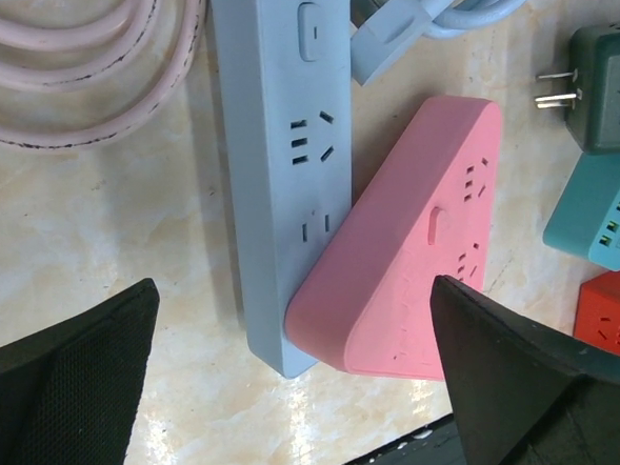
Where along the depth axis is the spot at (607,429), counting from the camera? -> 68 mm.
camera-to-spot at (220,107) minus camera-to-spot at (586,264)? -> -157 mm.
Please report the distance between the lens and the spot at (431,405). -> 306 mm.
